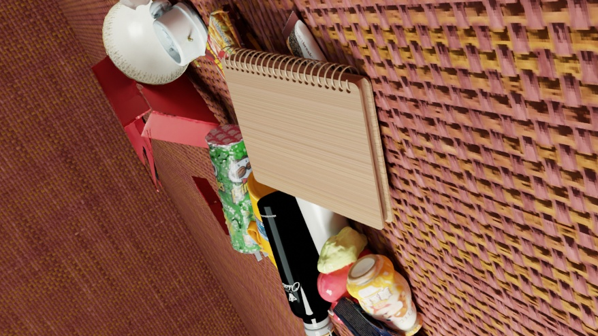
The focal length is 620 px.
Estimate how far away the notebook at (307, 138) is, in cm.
65.6
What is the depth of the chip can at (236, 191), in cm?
105.8
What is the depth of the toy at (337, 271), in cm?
79.5
